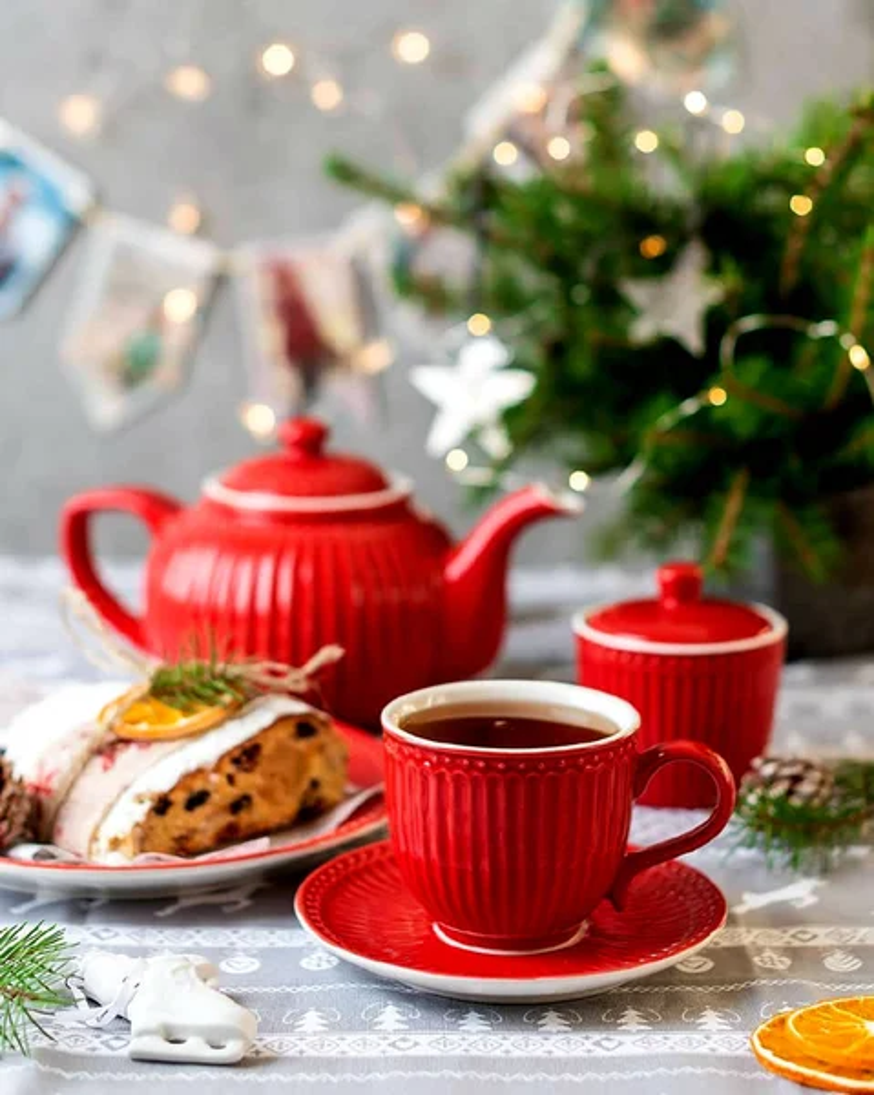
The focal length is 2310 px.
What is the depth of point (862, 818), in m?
0.95
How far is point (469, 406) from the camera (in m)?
1.29
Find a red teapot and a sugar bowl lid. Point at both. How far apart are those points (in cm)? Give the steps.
Red teapot: at (316, 572), depth ≈ 105.0 cm
Sugar bowl lid: at (681, 619), depth ≈ 99.0 cm
Offset in the image plane ≈ 16.1 cm
Depth offset = 105.0 - 99.0 = 6.0 cm
Total distance = sqrt(offset in the image plane^2 + depth offset^2) = sqrt(16.1^2 + 6.0^2) = 17.2 cm
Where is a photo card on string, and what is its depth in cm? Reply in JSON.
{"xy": [135, 316], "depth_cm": 163.5}
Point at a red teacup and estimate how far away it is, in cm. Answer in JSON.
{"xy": [526, 809], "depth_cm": 79.6}
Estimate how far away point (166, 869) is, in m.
0.85
